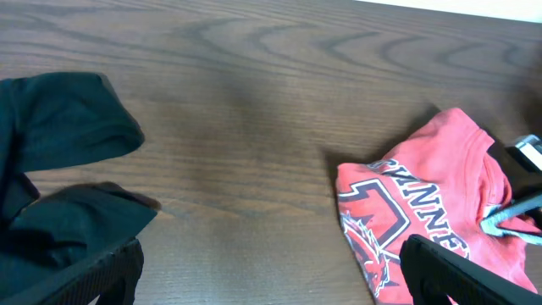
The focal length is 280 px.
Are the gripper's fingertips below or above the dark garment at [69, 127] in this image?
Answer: below
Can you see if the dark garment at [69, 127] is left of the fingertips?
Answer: yes
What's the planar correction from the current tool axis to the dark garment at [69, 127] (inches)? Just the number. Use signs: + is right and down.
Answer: -8.5, 1.2
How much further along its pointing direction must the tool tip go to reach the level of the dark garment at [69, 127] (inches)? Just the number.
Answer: 7.9
